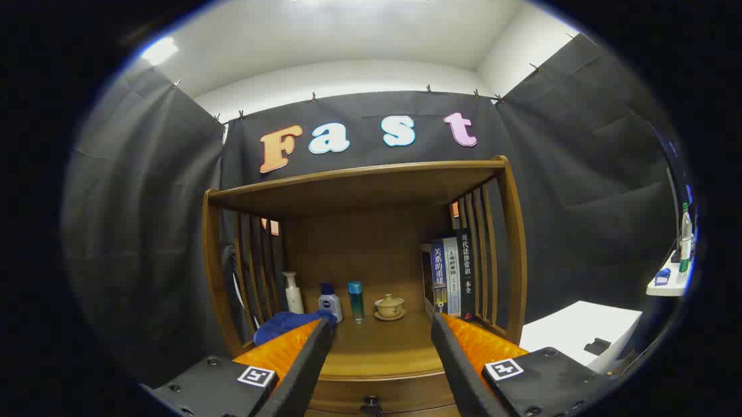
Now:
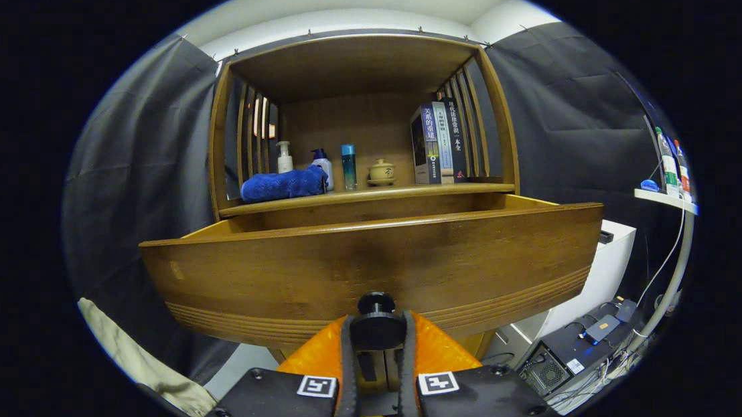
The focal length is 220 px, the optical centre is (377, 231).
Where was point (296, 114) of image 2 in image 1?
[300, 233]
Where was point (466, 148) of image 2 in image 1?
[476, 287]
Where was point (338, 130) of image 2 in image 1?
[344, 254]
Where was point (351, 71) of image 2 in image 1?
[354, 199]
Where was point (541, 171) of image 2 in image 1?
[556, 254]
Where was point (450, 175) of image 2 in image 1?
[458, 318]
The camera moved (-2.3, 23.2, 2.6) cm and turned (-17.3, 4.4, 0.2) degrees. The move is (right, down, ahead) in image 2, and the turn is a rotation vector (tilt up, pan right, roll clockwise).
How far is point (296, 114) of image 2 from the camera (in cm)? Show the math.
Same point in image 1: (300, 233)
Lens distortion: too large to triangulate
Estimated depth ≈ 54.1 cm
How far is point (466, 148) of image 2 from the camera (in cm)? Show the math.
Same point in image 1: (476, 287)
Lens distortion: too large to triangulate
Estimated depth ≈ 45.3 cm
